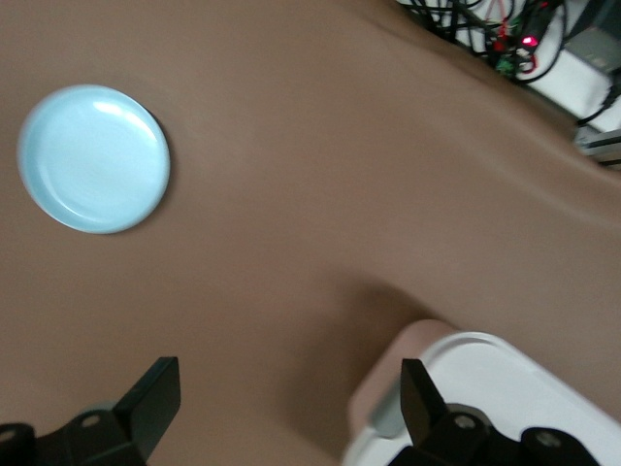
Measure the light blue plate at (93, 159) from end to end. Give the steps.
Actual span ~ 18.8 cm
Edges: (18, 159), (169, 159)
Apparent span = 169 - 18 = 151 px
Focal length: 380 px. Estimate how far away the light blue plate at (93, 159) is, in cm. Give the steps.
Depth = focal length * actual span / apparent span = 380 * 18.8 / 151 = 47.3 cm
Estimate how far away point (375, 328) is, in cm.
53.7
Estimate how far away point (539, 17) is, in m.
0.484
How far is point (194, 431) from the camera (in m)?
0.534
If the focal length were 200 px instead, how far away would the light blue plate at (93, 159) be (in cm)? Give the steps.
Depth = focal length * actual span / apparent span = 200 * 18.8 / 151 = 24.9 cm
